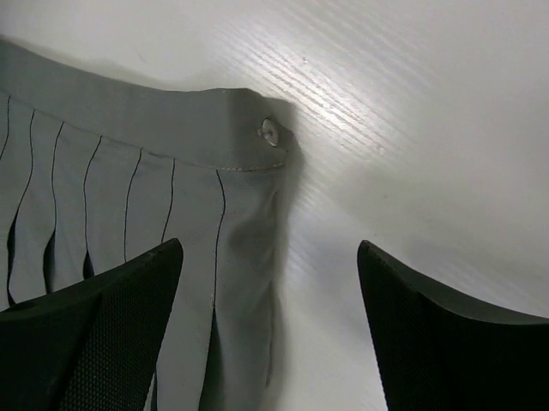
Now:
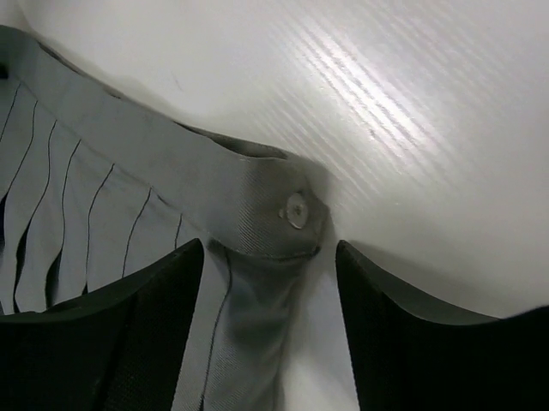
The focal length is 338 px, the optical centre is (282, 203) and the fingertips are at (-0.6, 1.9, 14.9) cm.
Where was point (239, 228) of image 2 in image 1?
[226, 150]
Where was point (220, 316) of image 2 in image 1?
[220, 233]
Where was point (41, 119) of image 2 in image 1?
[17, 113]
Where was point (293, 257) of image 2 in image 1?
[273, 168]
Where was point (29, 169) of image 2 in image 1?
[10, 162]
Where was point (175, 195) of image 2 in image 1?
[165, 147]
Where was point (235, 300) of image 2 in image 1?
[230, 215]
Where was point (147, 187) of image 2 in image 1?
[138, 149]
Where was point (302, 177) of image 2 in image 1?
[269, 108]
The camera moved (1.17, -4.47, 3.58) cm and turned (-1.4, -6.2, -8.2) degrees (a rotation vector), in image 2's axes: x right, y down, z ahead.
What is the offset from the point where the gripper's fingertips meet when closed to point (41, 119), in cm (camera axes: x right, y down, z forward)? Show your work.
In image 1: (17, 113)
Lens distortion: small
With the camera's turn undone = (17, 113) rotated by (1.4, 6.2, 8.2) degrees = (84, 79)
Disparity in x = 84 − 41 = 43 px
Pixels from centre = 84 − 282 = -198 px
Depth = (focal length × move right − pixels from centre × move ahead) ÷ disparity = (338 × 1.17 − (-198) × 3.58) ÷ 43 = (395.46 − (-708.84)) ÷ 43 = 1104.3 ÷ 43 = 25.7 cm
Right of the camera ≈ -18.6 cm
Down from the camera ≈ -6.4 cm
From the fingertips = (right, down, depth) − fingertips = (-18.6, -6.4, 25.7) − (-0.6, 1.9, 14.9) = (-18.0, -8.3, 10.8) cm
Between the fingers? no
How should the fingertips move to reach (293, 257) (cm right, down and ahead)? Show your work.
In image 1: (273, 168)
Lens distortion: small
With the camera's turn undone = (273, 168) rotated by (1.4, 6.2, 8.2) degrees = (315, 161)
Disparity in y = 161 − 257 = -96 px
Pixels from centre = 161 − 203 = -42 px
Depth = (focal length × move down − pixels from centre × move ahead) ÷ disparity = (338 × (-4.47) − (-42) × 3.58) ÷ (-96) = (-1510.86 − (-150.36)) ÷ (-96) = -1360.5 ÷ (-96) = 14.2 cm
Right of the camera = (x − centre x) × depth ÷ focal length = (293 − 282) × 14.2 ÷ 338 = 0.5 cm
Down from the camera = (y − centre y) × depth ÷ focal length = (257 − 203) × 14.2 ÷ 338 = 2.3 cm
From the fingertips = (right, down, depth) − fingertips = (0.5, 2.3, 14.2) − (-0.6, 1.9, 14.9) = (1.1, 0.4, -0.7) cm
Between the fingers? yes
